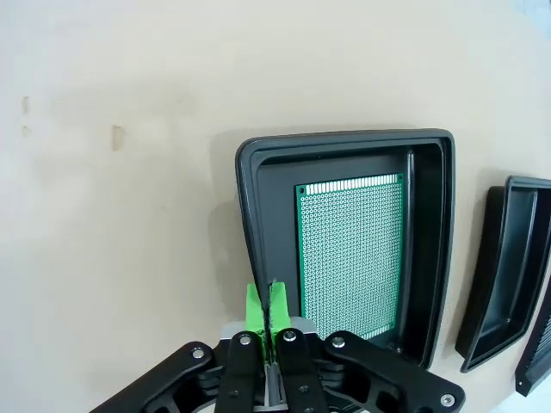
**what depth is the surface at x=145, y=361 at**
Seen from the camera, the surface at x=145, y=361 lies at a depth of 16.4 cm.

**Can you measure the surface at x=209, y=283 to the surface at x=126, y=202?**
As the crow flies, the surface at x=209, y=283 to the surface at x=126, y=202 is 6.3 cm.

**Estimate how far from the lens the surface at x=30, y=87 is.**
Looking through the camera, the surface at x=30, y=87 is about 11.8 cm away.

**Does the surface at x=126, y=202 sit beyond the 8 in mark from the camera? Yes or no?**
No

